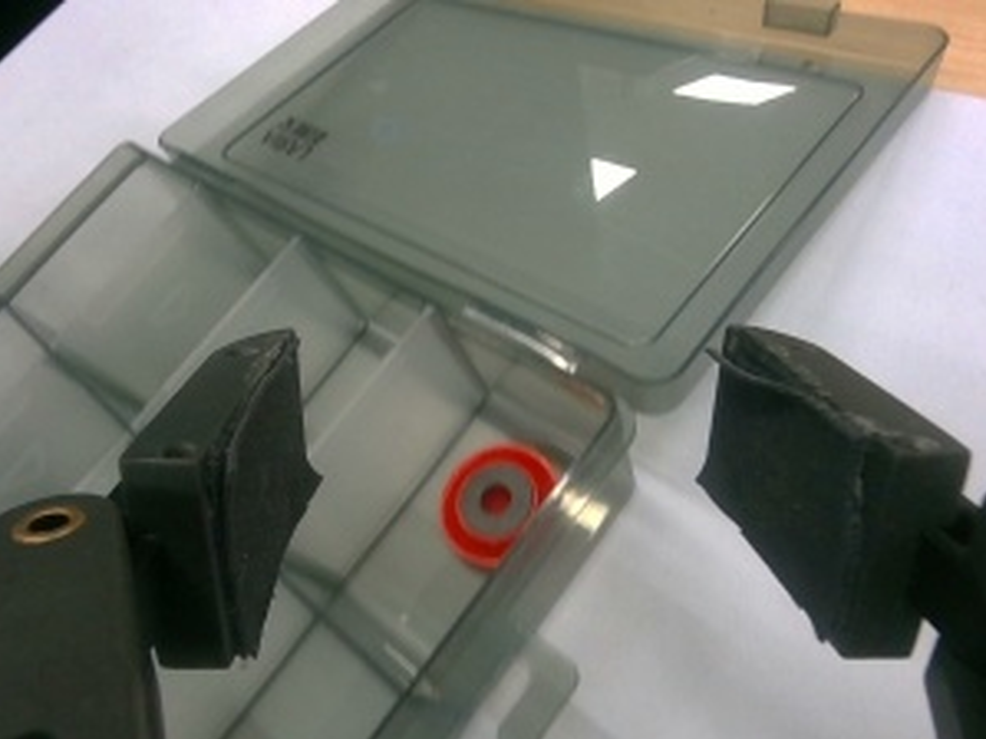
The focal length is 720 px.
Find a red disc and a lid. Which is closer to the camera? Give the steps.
Red disc: pixel (502, 480), depth: about 16.8 cm
Lid: pixel (578, 169), depth: about 21.7 cm
Compare the depths: 16.8 < 21.7
Answer: red disc
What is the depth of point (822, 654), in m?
0.14
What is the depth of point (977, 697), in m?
0.06
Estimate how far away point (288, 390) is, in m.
0.09
